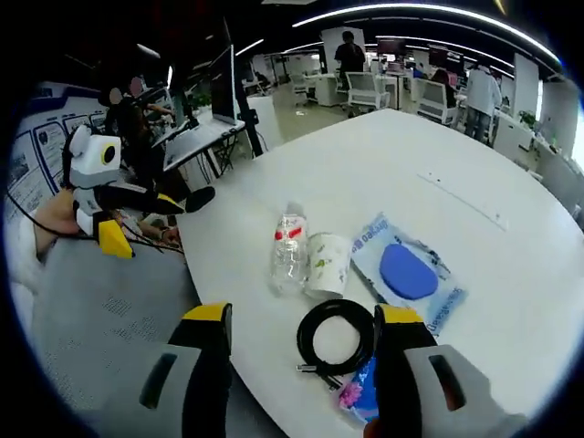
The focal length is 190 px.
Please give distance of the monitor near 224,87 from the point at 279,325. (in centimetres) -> 62.5 centimetres
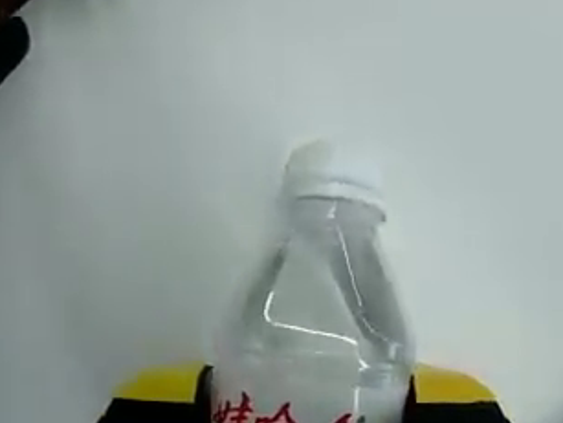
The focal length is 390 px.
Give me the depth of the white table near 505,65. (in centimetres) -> 15.4 centimetres
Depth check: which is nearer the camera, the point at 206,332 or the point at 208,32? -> the point at 206,332
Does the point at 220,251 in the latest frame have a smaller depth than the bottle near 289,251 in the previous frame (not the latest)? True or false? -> true
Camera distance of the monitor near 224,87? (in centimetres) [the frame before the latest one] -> 44.4 centimetres
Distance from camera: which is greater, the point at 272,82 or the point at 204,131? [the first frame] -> the point at 272,82
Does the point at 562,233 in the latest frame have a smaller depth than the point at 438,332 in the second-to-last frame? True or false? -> true
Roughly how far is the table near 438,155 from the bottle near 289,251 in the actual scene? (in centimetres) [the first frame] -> 58.2 centimetres
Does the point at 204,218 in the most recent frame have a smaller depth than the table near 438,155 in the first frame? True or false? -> true
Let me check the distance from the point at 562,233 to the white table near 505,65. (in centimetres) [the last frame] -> 8.5 centimetres
